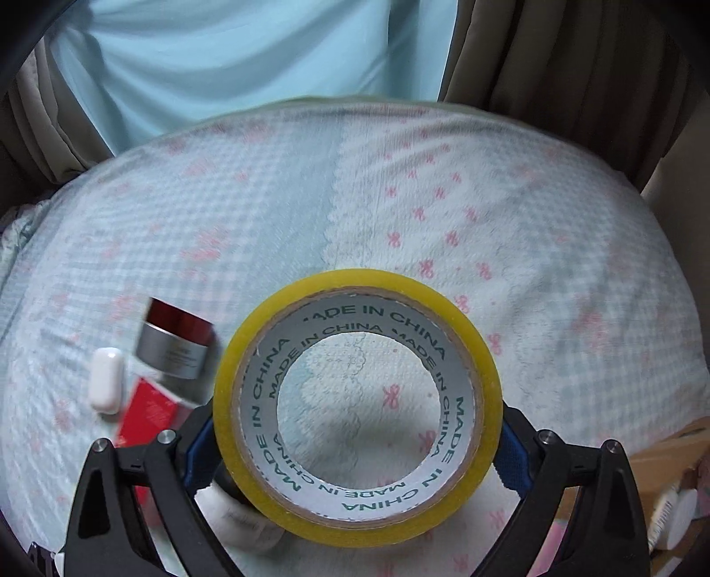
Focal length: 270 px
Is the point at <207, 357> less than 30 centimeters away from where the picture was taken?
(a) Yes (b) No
(a)
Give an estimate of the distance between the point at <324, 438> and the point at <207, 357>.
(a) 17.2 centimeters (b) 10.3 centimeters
(b)
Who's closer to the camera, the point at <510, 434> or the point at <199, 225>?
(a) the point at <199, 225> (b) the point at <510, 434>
(b)
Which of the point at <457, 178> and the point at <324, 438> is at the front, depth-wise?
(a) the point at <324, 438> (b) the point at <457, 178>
(a)
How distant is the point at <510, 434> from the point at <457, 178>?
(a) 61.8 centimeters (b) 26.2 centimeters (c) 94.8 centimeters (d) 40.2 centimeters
(b)
